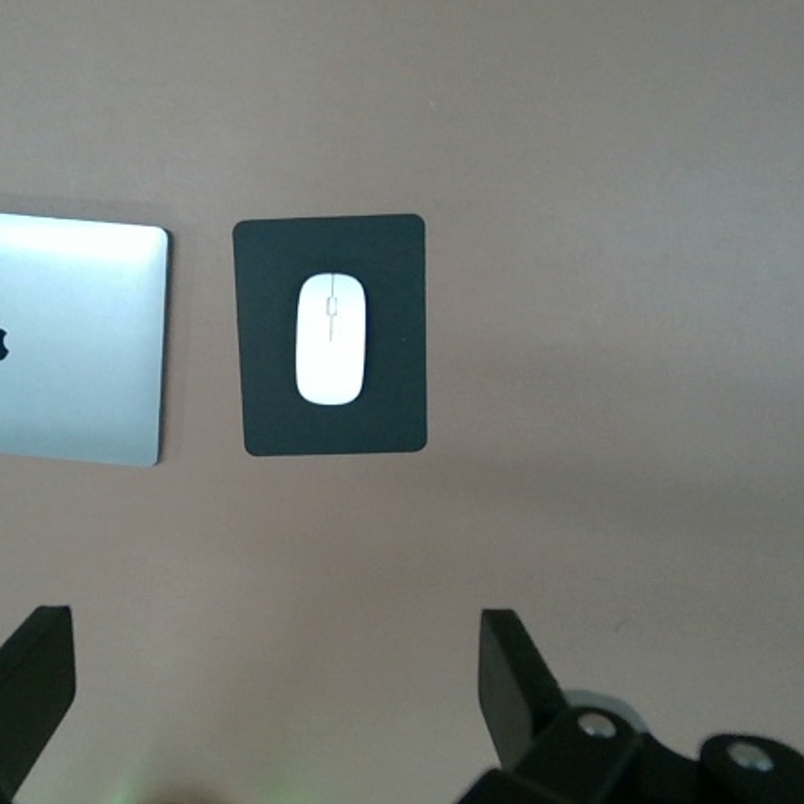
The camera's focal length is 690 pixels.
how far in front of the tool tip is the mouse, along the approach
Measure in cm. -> I'd say 42.9 centimeters.
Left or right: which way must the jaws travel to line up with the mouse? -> It's right for the mouse.
